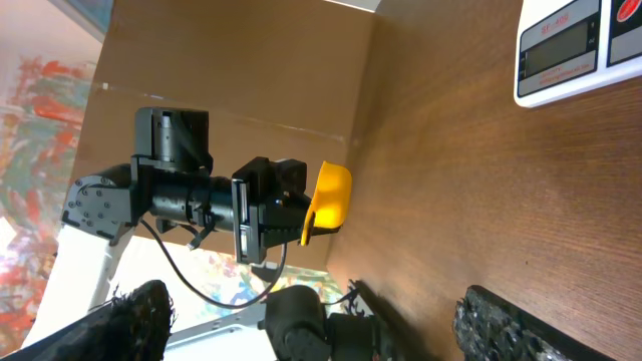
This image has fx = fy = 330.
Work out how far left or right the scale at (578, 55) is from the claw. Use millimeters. Estimate: 173 millimeters to the right.
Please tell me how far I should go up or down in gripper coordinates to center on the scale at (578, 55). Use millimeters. Go 57 millimeters up.
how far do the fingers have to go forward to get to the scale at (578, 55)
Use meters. Something like 0.161 meters.
